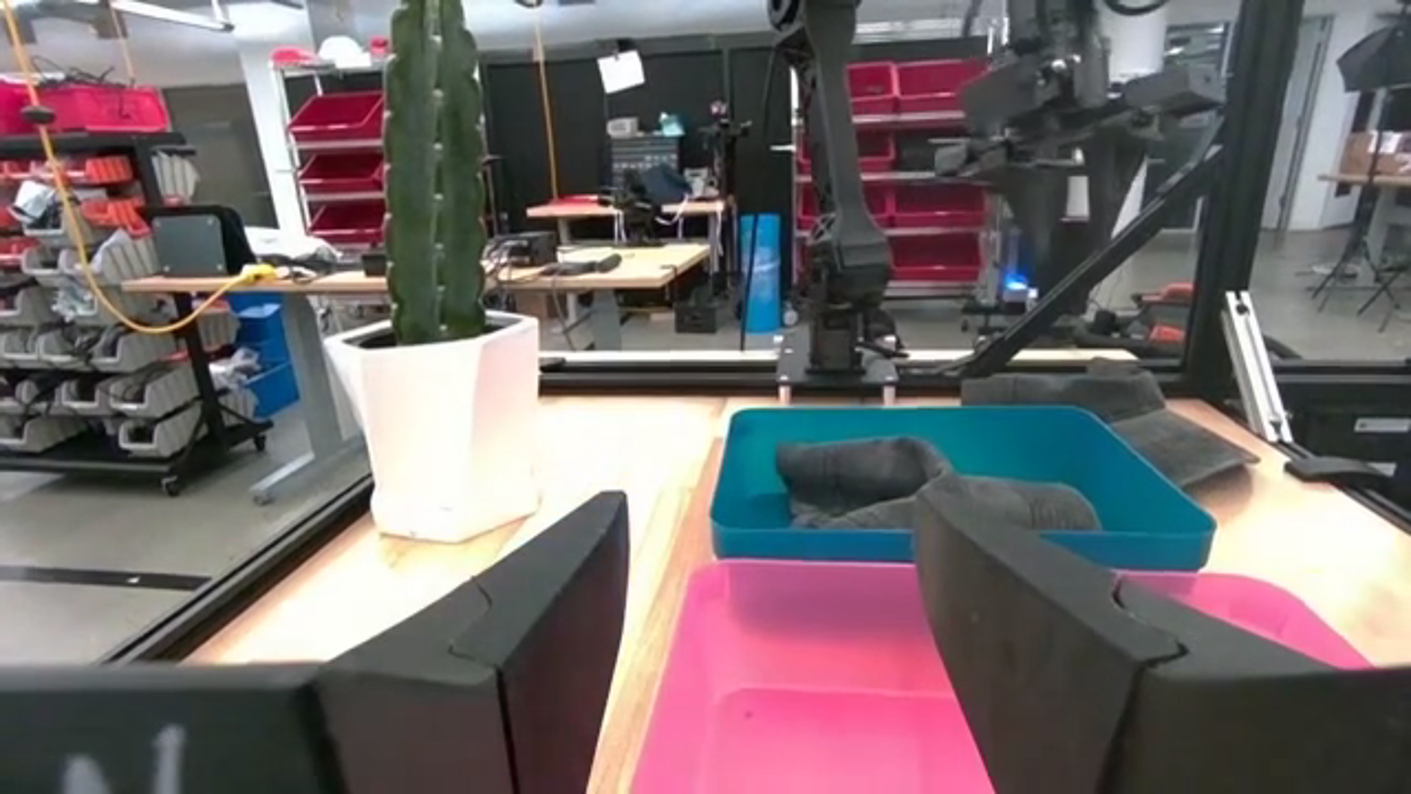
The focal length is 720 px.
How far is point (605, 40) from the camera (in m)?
3.731
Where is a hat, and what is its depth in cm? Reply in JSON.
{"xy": [1187, 451], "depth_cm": 55.2}
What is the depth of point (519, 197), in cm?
393.3
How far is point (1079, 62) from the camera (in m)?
0.463
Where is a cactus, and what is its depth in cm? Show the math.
Position in the image: (433, 144)
Edge pixels: (386, 173), (479, 173)
Apparent span = 479 - 386 = 93 px
Physical span ≈ 5.9 cm
Distance from the camera = focal length · physical span / apparent span = 720 · 5.9 / 93 = 45.7 cm
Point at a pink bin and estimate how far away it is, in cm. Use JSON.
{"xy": [805, 698], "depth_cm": 35.0}
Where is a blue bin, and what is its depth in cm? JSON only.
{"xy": [1046, 444], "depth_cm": 52.2}
